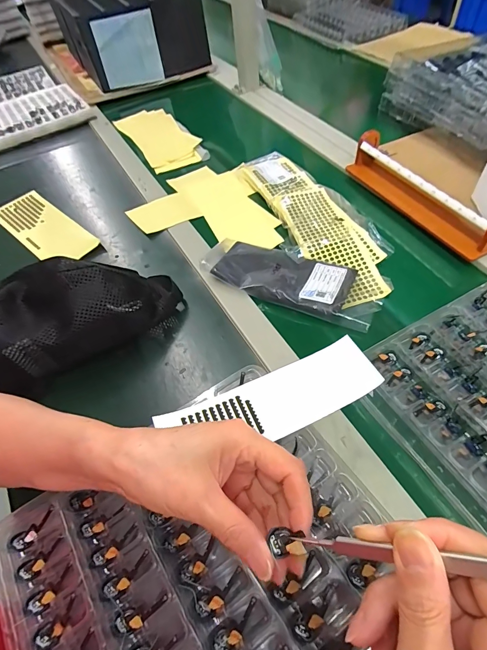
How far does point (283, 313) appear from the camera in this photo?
0.475 meters

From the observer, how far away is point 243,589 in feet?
0.678

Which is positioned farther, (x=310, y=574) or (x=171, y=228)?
(x=171, y=228)

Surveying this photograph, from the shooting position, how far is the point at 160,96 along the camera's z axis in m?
0.972

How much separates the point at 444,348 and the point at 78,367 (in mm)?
433

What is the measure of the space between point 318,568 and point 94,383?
0.351m

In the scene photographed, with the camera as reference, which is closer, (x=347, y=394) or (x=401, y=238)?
(x=347, y=394)

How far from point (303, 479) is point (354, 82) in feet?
4.800

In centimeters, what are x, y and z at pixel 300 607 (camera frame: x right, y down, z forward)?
(3.9, 19.2, 20.0)

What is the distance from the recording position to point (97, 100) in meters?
0.926

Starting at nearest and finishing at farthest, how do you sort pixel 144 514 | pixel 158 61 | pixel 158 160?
1. pixel 144 514
2. pixel 158 160
3. pixel 158 61

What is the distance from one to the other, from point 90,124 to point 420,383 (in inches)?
34.97

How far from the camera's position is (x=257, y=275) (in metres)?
0.490

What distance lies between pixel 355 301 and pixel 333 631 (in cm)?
36.6

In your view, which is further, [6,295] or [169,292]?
[169,292]

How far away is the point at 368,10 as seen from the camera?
4.087ft

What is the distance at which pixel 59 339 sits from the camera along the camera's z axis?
0.379 m

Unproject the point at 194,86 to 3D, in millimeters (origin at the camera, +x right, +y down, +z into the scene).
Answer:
(-120, -601, 995)

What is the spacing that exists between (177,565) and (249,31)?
100.3 cm

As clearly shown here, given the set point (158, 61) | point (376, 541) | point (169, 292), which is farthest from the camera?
point (158, 61)

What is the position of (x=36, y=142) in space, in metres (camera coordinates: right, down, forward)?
(-0.435, -0.373, 0.821)

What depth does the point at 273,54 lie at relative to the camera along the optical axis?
2.861 feet

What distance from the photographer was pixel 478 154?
24.21 inches
